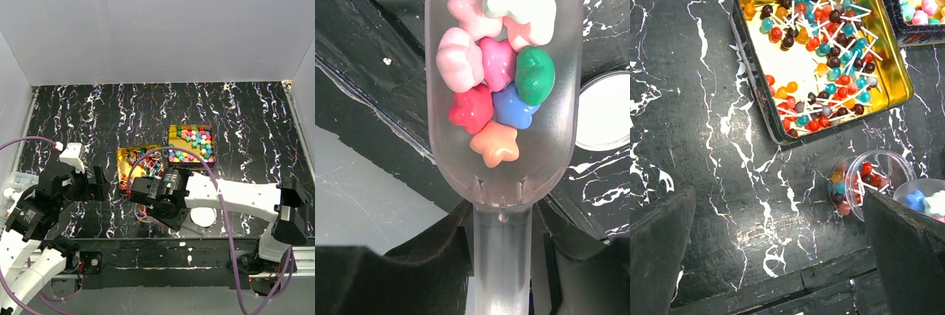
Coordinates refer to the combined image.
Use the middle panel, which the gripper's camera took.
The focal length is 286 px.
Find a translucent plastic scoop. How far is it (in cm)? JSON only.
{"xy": [501, 171], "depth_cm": 11.2}
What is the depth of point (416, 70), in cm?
22.7
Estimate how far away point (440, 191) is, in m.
0.333
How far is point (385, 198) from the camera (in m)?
0.334
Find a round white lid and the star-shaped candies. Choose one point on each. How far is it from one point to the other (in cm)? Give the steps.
Round white lid: at (615, 110), depth ≈ 26.4 cm
Star-shaped candies: at (498, 85), depth ≈ 10.5 cm
Gap in the image plane ≈ 10.5 cm
Depth gap = 26.4 − 10.5 = 15.9 cm
Straight-line distance = √(gap in the image plane² + depth gap²) = √(10.5² + 15.9²) = 19.1 cm
